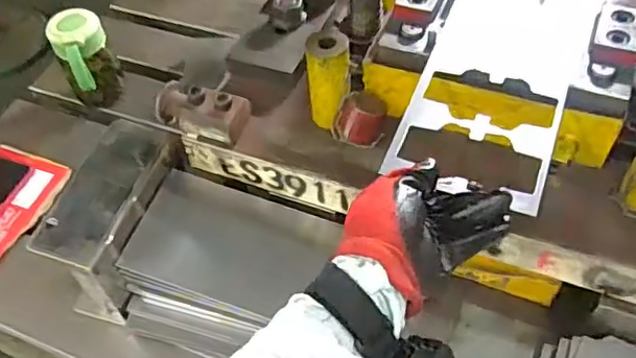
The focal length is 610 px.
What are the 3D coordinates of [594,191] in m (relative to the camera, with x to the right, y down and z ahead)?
(0.253, 0.011, 0.559)

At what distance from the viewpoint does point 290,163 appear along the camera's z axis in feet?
2.052

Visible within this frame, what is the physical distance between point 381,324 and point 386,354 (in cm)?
1.8

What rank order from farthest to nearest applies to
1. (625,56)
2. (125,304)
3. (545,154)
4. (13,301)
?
(13,301)
(125,304)
(625,56)
(545,154)

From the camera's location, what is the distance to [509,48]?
560 mm

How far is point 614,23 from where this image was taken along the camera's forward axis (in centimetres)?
55.4

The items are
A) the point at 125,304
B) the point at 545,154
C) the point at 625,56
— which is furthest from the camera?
the point at 125,304

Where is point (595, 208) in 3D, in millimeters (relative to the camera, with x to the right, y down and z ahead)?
(250, 26, 550)

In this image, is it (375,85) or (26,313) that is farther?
(26,313)

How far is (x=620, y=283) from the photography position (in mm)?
523

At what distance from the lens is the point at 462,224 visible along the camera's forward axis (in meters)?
0.442

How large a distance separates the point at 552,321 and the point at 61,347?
23.77 inches

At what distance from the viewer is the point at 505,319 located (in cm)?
62.1

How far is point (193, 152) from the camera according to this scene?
642 mm

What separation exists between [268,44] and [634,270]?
0.419 meters

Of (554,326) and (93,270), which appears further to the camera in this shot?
(554,326)

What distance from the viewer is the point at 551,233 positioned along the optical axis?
545 mm

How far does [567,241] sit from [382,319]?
25.1 cm

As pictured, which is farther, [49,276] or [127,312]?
[49,276]

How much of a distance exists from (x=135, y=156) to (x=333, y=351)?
365 millimetres

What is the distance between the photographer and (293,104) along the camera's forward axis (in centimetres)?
63.7

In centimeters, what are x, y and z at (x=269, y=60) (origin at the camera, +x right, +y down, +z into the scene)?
(-5.2, -12.8, 65.8)

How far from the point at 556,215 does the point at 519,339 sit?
13.7 cm
